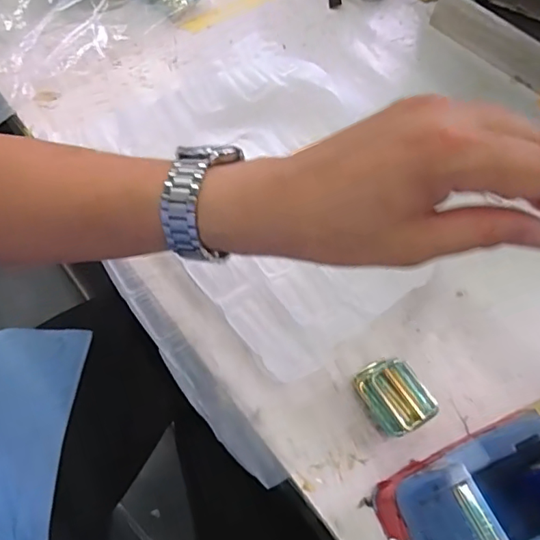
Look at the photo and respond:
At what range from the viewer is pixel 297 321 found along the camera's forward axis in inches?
15.74

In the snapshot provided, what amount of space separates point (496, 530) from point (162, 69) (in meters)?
0.493

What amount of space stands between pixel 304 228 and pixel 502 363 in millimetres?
248

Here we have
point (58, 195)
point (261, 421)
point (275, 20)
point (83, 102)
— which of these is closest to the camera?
point (58, 195)

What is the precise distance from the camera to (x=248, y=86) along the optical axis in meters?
0.502

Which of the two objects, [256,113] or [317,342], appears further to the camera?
[256,113]

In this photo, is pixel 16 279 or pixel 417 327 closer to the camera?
pixel 417 327

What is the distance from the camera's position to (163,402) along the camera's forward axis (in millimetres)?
573

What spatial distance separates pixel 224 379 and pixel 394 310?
14.2 centimetres

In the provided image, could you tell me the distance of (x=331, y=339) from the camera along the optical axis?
39.7 centimetres

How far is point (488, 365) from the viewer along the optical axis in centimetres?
41.2

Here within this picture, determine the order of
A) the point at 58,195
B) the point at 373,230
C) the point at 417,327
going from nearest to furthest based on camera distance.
the point at 373,230 < the point at 58,195 < the point at 417,327

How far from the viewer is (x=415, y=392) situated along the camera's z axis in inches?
14.19

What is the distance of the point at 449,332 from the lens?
1.368ft

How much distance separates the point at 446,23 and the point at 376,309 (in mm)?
403

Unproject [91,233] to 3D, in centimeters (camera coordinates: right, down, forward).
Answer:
(-10.9, -2.2, 30.6)

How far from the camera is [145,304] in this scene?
401 mm

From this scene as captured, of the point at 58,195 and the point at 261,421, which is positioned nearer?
the point at 58,195

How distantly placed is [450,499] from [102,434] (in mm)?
403

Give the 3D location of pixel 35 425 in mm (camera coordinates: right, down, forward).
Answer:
(-202, 134, 439)

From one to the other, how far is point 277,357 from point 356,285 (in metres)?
0.089

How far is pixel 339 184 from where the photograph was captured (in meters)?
0.236

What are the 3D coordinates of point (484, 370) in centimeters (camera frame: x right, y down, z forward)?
(16.2, 7.6, 40.9)
